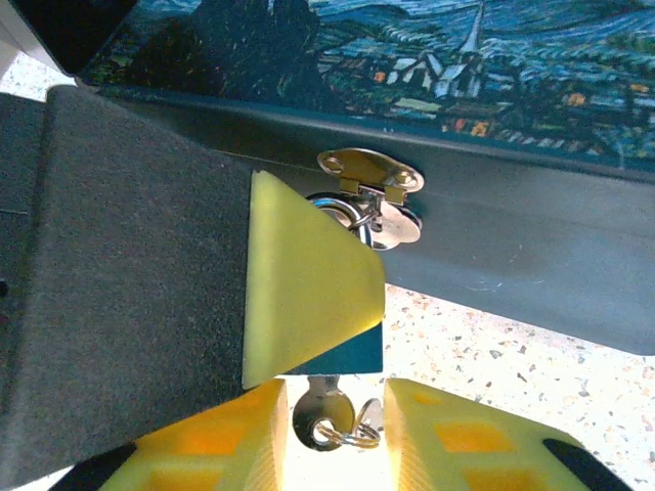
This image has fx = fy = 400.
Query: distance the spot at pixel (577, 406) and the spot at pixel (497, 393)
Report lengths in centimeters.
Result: Approx. 2.7 centimeters.
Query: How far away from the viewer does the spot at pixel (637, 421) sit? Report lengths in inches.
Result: Approx. 5.4 inches.
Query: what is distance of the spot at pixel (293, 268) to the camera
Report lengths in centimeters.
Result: Approx. 6.8 centimeters.
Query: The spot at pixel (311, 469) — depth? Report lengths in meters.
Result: Approx. 0.162 meters.
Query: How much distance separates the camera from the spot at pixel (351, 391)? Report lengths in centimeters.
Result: Approx. 16.5 centimeters.
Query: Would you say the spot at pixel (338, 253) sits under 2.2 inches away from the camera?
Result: No.
